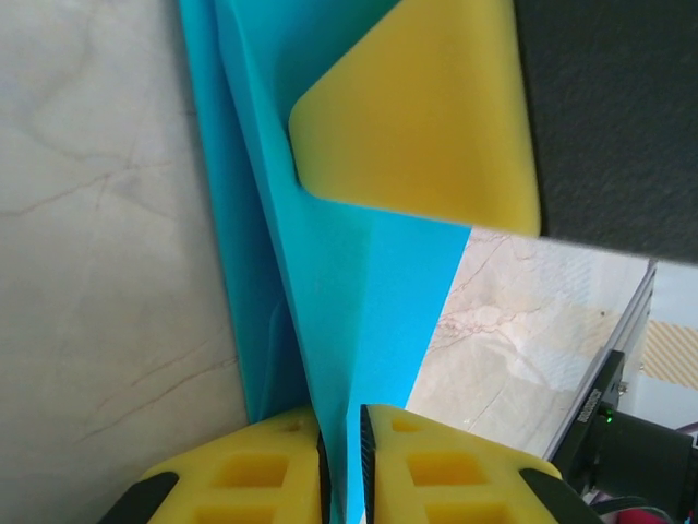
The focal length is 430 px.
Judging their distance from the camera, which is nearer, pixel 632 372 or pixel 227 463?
pixel 227 463

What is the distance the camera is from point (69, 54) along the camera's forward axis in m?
0.052

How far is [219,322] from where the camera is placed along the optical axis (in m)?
0.074

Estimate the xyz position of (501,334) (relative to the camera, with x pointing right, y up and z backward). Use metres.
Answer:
(0.065, -0.029, -0.175)

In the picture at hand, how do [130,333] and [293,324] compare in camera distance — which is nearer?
[130,333]

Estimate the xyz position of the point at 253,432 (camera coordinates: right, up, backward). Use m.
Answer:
(-0.016, -0.030, -0.075)

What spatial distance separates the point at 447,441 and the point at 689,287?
2.016ft

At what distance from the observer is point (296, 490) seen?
59 millimetres

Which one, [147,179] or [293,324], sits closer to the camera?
[147,179]

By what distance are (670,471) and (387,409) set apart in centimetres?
30.9

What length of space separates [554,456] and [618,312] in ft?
0.554

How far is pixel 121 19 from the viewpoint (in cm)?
5.5

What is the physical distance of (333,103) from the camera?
6.1 cm

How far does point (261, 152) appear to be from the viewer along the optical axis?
6.9 centimetres

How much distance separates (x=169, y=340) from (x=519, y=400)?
190 millimetres

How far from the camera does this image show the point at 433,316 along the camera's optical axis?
12.0 cm

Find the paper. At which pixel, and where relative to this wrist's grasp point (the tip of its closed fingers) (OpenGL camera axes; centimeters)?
(327, 273), offset (-0.4, 3.3, 0.7)

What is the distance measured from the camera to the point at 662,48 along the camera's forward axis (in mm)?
44
